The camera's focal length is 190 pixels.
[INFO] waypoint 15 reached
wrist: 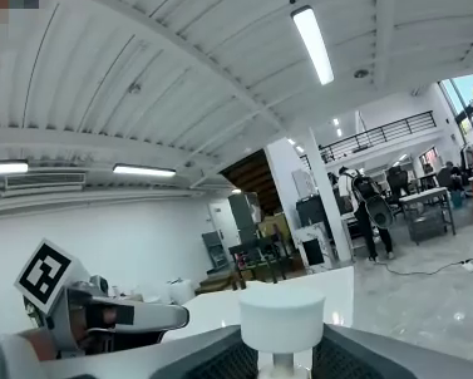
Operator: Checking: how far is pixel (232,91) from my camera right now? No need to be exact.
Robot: about 243 centimetres
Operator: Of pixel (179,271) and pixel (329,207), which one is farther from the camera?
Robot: pixel (179,271)
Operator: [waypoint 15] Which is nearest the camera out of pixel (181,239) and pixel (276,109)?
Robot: pixel (276,109)
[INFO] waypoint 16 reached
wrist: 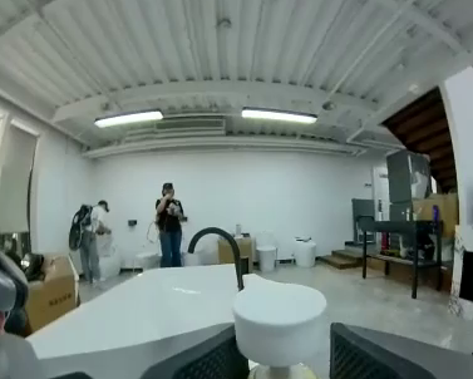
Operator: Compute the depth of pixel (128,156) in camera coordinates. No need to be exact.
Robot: about 423 centimetres
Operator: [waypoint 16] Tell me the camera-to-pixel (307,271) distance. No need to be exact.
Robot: about 286 centimetres
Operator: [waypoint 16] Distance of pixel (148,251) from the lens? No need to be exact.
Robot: about 375 centimetres
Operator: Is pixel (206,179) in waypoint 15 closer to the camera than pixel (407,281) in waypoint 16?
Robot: no
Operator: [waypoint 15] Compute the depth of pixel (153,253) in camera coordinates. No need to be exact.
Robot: about 407 centimetres
